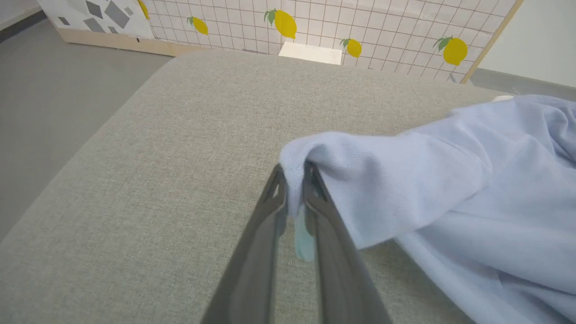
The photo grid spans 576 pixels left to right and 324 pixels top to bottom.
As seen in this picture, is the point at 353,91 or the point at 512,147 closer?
the point at 512,147

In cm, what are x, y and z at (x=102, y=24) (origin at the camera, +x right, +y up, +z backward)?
(-80.2, 56.5, -90.3)

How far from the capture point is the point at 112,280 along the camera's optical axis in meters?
0.16

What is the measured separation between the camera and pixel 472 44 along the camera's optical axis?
0.69m

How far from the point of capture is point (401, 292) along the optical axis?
0.15 m

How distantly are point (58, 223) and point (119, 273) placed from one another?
0.09m

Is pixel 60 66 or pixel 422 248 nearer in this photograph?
pixel 422 248

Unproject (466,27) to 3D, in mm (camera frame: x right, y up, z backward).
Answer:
(558, 396, -656)

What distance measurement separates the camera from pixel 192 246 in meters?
0.17

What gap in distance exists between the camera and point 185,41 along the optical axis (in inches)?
35.34

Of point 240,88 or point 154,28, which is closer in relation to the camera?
point 240,88

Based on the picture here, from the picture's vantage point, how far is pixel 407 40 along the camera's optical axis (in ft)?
2.38

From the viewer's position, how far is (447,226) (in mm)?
148

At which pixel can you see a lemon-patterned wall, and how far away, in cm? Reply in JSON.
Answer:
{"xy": [359, 27], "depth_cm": 72.7}

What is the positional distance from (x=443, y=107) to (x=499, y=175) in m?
0.12

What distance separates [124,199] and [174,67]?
232 mm

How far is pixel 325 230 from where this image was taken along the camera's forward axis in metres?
0.07

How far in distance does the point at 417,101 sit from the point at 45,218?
1.398 ft
